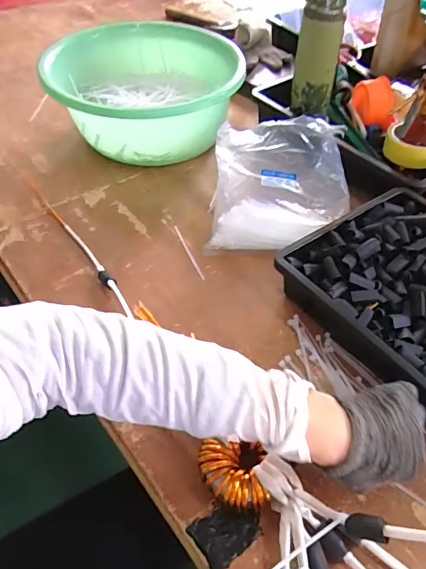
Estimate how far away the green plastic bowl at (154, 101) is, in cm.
72.9
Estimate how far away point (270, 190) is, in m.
0.612
